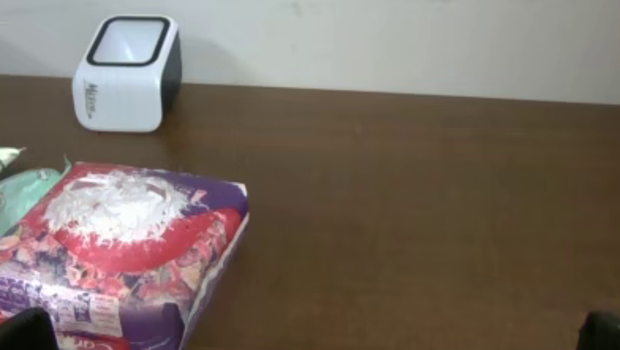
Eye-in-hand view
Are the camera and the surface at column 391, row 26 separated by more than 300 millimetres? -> Yes.
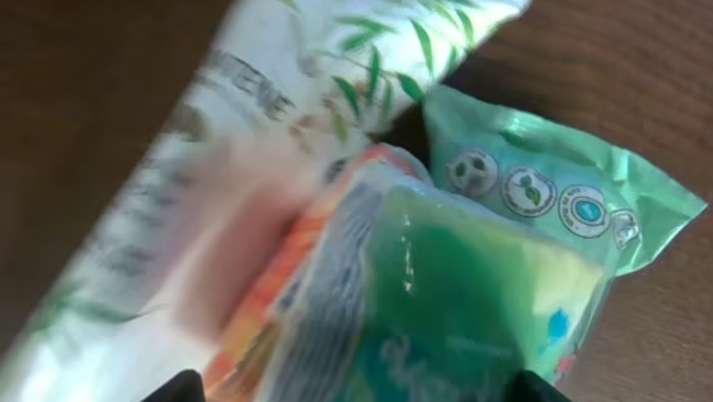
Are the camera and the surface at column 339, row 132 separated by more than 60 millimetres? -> Yes.
